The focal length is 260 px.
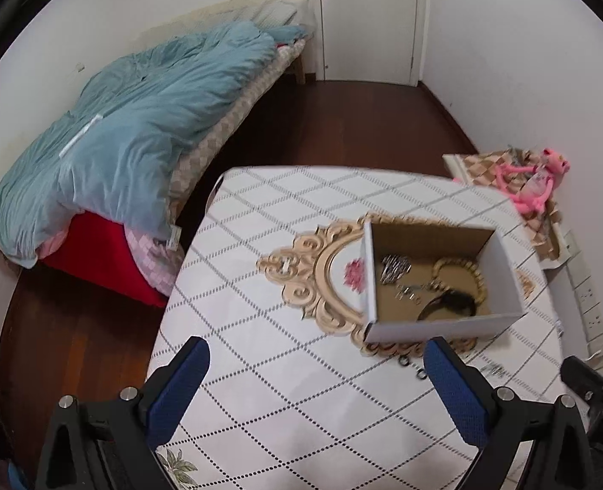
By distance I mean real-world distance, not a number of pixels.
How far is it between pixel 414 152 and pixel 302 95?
1.073 metres

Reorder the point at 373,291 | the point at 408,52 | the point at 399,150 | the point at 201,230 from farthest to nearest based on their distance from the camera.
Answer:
the point at 408,52 → the point at 399,150 → the point at 201,230 → the point at 373,291

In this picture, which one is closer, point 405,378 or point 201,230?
point 405,378

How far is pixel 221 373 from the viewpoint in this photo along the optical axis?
10.14 inches

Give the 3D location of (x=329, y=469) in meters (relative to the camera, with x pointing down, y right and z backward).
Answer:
(0.220, 0.025, -0.185)

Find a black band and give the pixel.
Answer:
(447, 304)

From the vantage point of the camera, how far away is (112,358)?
27.45 inches

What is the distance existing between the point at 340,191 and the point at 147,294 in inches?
19.86

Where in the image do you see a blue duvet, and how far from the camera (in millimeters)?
(131, 135), 371 millimeters

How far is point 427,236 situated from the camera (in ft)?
0.945

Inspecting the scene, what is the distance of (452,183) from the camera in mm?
416

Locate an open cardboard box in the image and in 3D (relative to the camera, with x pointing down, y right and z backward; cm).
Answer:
(441, 329), at (8.1, 13.6, -21.9)

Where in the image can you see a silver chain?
(395, 267)

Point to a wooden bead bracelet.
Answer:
[458, 271]

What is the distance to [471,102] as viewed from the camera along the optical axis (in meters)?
1.098

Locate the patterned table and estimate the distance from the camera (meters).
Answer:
(271, 356), 0.267 meters

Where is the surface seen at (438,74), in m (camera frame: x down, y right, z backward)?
(-1.335, 1.016, -1.474)

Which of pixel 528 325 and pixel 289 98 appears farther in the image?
pixel 289 98

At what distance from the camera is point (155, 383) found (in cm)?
7.1

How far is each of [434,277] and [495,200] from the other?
0.248 metres

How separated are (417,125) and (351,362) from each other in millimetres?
1629

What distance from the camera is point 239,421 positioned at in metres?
0.223

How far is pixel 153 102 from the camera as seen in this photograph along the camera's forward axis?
449mm
